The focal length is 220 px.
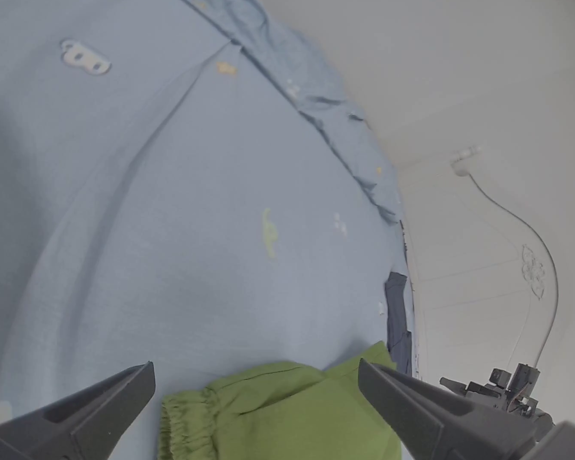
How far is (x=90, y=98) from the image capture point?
0.109m

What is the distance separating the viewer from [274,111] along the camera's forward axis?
33.7 centimetres

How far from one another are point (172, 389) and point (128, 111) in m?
0.196

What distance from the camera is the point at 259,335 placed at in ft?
0.548

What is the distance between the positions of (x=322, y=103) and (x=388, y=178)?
384mm

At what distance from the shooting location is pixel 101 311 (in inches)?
3.32

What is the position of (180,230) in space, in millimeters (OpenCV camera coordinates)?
(-73, -1, 141)

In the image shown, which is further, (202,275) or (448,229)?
(448,229)

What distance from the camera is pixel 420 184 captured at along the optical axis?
1.160 m

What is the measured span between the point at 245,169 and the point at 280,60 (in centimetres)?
31.1

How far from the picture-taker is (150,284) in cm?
11.2

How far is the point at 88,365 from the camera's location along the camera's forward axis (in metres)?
0.069

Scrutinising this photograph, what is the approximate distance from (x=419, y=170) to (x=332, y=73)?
893 mm

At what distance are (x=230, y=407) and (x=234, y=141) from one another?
0.235 meters

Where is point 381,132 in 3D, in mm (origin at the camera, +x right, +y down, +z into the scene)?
(718, -743, 1594)

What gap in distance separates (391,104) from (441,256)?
1.086 meters

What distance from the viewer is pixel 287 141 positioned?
1.089ft

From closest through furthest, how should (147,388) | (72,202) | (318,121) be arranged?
(147,388)
(72,202)
(318,121)

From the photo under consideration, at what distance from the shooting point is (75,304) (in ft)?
0.244

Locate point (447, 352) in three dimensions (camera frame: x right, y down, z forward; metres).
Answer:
(0.657, 0.462, 0.713)

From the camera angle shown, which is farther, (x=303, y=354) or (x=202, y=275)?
(x=303, y=354)

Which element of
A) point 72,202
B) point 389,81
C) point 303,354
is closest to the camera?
point 72,202

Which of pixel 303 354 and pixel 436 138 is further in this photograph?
pixel 436 138
